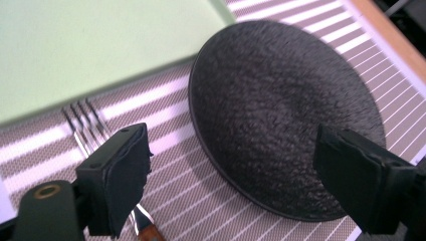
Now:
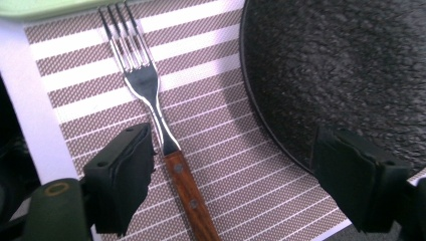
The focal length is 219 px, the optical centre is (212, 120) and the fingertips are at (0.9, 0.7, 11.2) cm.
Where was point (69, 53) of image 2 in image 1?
[34, 150]
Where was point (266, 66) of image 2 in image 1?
[218, 128]
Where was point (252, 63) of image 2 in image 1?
[205, 128]
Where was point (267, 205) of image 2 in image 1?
out of view
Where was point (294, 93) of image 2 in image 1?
[249, 146]
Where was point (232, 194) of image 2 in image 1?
out of view
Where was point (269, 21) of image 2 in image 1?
[212, 92]
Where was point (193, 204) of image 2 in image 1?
out of view
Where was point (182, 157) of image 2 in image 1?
[156, 230]
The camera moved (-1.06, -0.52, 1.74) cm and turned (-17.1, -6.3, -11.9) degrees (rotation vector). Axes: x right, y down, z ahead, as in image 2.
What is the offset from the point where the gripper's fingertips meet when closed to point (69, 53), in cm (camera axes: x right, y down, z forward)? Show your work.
Same point in image 1: (34, 150)
Lens distortion: small
Corrected for the turn = (34, 150) rotated by (17.1, 6.3, 11.9) degrees = (71, 51)
Parallax in x = 71 - 69 = 2 px, too small to triangulate
Estimated depth: about 15.0 cm
Right of the camera = (x - centre x) * depth / focal length = (69 - 212) * 15.0 / 219 = -9.8 cm
Down from the camera = (y - centre y) * depth / focal length = (53 - 120) * 15.0 / 219 = -4.6 cm
From the fingertips = (right, down, depth) - fingertips = (-9.8, -4.6, 15.0) - (0.9, 0.7, 11.2) = (-10.7, -5.3, 3.8) cm
Between the fingers? no
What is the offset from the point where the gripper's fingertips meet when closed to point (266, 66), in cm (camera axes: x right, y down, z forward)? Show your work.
Same point in image 1: (218, 128)
Lens distortion: small
Corrected for the turn = (218, 128) rotated by (17.1, 6.3, 11.9) degrees = (248, 65)
Parallax in x = 248 - 266 = -18 px
Pixels from centre = 248 - 212 = 36 px
Depth = (focal length * move right - pixels from centre * move ahead) / parallax = (219 * (-1.06) - 36 * 1.74) / (-18) = (-232.14 - 62.64) / (-18) = -294.78 / (-18) = 16.4 cm
Right of the camera = (x - centre x) * depth / focal length = (266 - 212) * 16.4 / 219 = 4.0 cm
Down from the camera = (y - centre y) * depth / focal length = (66 - 120) * 16.4 / 219 = -4.0 cm
From the fingertips = (right, down, depth) - fingertips = (4.0, -4.0, 16.4) - (0.9, 0.7, 11.2) = (3.1, -4.7, 5.2) cm
Between the fingers? no
